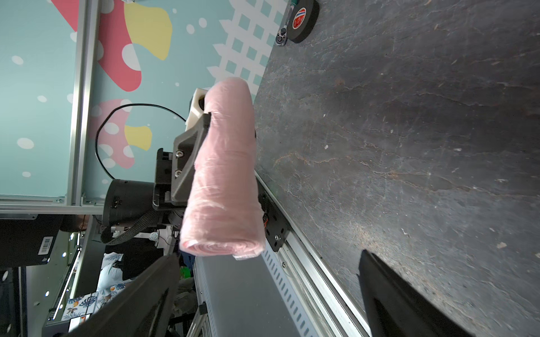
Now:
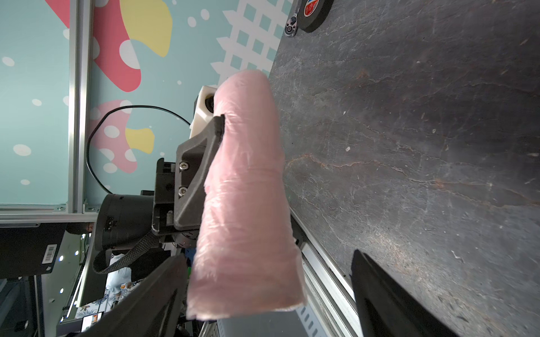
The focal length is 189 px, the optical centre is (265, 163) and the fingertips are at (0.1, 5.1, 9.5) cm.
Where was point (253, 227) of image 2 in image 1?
[226, 188]
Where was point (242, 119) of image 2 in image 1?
[223, 116]
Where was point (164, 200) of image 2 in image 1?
[163, 181]
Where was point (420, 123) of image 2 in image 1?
[382, 124]
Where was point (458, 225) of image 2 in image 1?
[406, 208]
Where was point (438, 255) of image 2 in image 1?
[392, 233]
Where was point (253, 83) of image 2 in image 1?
[234, 88]
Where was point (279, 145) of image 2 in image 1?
[252, 135]
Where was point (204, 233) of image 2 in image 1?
[192, 194]
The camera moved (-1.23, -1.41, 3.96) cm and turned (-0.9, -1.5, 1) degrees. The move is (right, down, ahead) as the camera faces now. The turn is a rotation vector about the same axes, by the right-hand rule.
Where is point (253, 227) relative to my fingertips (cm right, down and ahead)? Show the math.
Match in image 1: (226, 188)
Lens distortion: small
With the camera's turn undone = (226, 188) rotated by (0.9, 1.5, -1) degrees = (232, 185)
Shift in y = 185 - 227 = -42 px
Pixels from centre = 185 - 163 = 22 px
Depth = (focal length · move down - pixels from centre · move ahead) / shift = (189 · (-1.41) - 22 · 3.96) / (-42) = (-266.49 - 87.12) / (-42) = -353.61 / (-42) = 8.4 cm
Right of the camera ≈ -0.6 cm
Down from the camera ≈ 2.7 cm
Offset = (right, down, depth) - fingertips = (-0.6, 2.7, 8.4) - (0.1, 5.1, 9.5) = (-0.7, -2.4, -1.1) cm
Between the fingers? no
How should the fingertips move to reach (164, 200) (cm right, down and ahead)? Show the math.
Match in image 1: (163, 181)
Lens distortion: small, but non-square pixels can throw off triangulation
Depth by eye ≈ 16.2 cm
Right of the camera ≈ -8.7 cm
Down from the camera ≈ 3.0 cm
Offset = (right, down, depth) - fingertips = (-8.7, 3.0, 16.2) - (0.1, 5.1, 9.5) = (-8.8, -2.1, 6.7) cm
Between the fingers? no
